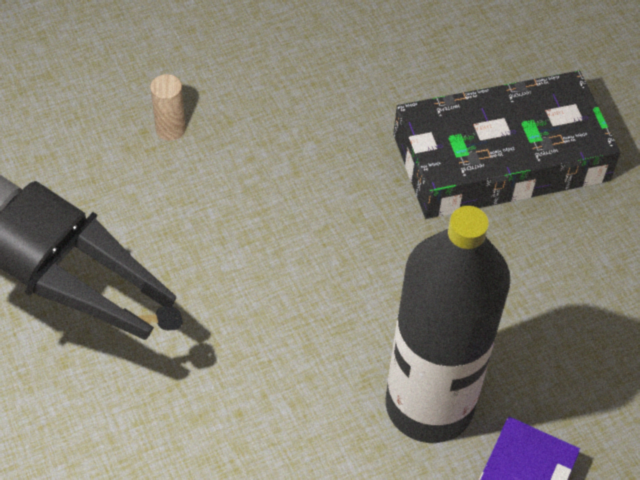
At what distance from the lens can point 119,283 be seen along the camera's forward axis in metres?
1.343

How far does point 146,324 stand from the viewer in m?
1.164

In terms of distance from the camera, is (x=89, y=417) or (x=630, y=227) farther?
(x=630, y=227)

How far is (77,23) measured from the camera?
154.1 centimetres

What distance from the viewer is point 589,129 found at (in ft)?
4.612

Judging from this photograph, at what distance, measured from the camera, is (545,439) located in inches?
48.36

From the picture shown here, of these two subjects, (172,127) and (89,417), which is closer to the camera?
(89,417)

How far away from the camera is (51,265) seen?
1.162 meters

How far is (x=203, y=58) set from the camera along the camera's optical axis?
1.516m

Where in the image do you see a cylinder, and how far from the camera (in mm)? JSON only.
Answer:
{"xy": [168, 107], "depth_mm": 1400}

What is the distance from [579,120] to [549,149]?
5.5 cm

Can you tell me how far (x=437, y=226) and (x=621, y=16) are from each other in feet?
1.286

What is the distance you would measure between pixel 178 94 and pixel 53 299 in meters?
0.325

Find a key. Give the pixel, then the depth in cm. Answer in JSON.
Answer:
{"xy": [165, 318], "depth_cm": 118.3}

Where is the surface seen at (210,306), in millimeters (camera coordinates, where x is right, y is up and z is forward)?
(-112, -68, 1331)

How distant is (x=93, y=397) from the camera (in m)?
1.270

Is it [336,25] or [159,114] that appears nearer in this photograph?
[159,114]

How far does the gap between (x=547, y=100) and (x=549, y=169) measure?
0.091 metres

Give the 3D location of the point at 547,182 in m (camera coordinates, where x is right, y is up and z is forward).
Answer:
(0.244, 0.062, 1.401)
